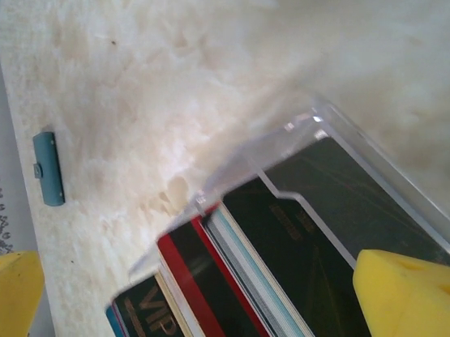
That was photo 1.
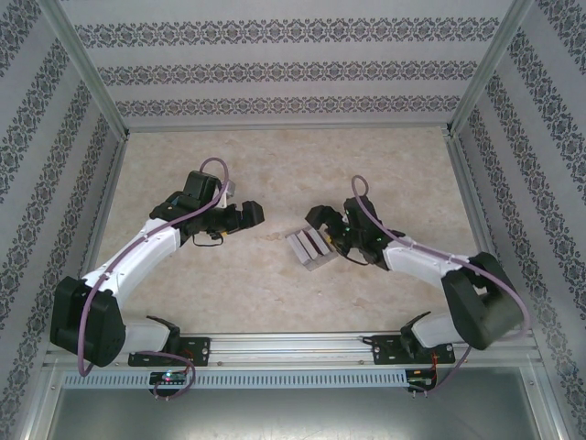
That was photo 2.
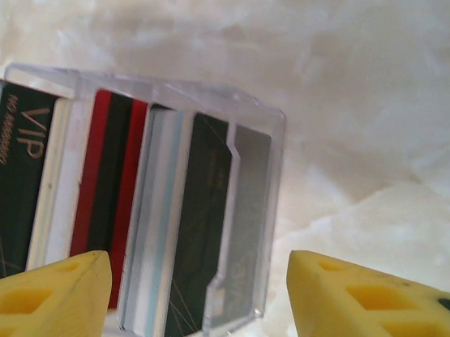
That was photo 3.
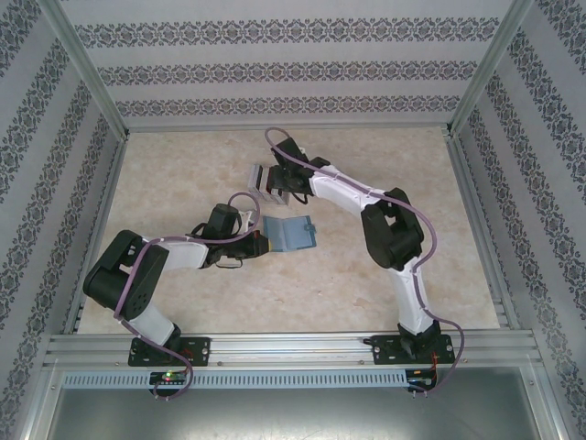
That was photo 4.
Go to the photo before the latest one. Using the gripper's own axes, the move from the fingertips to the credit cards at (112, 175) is 32 mm left, 10 mm up and 35 mm forward.
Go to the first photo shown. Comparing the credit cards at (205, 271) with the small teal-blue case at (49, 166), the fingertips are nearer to the credit cards.
